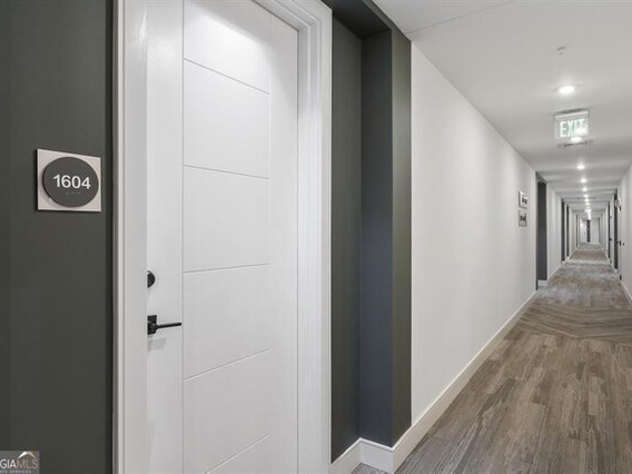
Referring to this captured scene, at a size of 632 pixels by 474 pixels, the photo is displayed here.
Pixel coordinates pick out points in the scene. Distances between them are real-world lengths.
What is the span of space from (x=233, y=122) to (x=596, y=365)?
4.36 m

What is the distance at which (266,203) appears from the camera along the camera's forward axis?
5.97 ft

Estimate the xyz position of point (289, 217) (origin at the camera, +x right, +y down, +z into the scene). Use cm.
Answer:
(-13, -10, 196)

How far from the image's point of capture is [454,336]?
3307 millimetres

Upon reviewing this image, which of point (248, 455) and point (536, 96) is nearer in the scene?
point (248, 455)

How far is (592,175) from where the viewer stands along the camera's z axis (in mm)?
8456

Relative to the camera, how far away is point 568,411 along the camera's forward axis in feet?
9.60

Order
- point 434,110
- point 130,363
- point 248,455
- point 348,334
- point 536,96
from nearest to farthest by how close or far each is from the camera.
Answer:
point 130,363, point 248,455, point 348,334, point 434,110, point 536,96

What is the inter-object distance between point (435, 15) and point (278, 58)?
1.00 metres

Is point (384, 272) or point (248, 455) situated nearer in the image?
point (248, 455)

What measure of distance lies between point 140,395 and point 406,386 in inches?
68.1

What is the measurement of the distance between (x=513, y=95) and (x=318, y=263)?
2.82 metres

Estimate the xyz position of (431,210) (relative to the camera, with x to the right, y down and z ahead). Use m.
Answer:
(0.85, -0.19, 2.83)

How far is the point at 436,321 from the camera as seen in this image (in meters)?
2.94

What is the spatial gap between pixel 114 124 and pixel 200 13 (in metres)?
0.71

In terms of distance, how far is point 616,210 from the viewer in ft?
35.7

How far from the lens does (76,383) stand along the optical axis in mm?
1045

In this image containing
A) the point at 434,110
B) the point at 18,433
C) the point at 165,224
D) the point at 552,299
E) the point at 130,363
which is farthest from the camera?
the point at 552,299

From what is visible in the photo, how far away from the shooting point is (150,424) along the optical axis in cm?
136

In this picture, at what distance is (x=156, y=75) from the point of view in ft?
4.47

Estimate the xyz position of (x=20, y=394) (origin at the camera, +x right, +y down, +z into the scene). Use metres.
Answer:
(-0.71, 0.38, 0.95)

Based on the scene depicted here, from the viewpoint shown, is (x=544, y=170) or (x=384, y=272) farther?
(x=544, y=170)

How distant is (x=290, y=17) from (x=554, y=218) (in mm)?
11789
